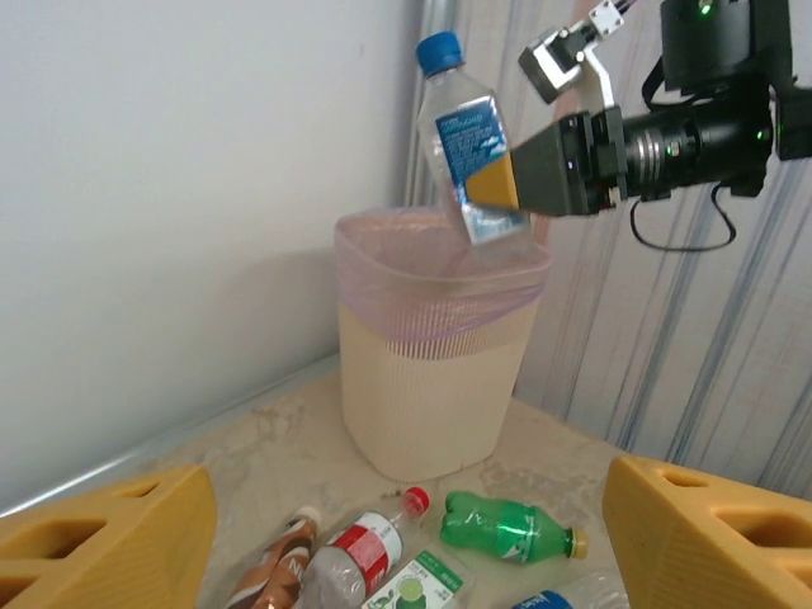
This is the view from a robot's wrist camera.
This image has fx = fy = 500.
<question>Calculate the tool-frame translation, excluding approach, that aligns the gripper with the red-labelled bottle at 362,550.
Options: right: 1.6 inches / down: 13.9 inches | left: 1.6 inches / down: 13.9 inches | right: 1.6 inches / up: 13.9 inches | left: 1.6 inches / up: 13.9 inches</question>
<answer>left: 1.6 inches / down: 13.9 inches</answer>
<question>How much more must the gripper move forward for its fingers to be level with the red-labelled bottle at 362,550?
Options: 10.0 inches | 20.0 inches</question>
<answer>10.0 inches</answer>
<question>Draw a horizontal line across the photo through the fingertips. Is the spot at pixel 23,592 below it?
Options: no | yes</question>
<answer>yes</answer>
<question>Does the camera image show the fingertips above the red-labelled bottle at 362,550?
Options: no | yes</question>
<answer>yes</answer>
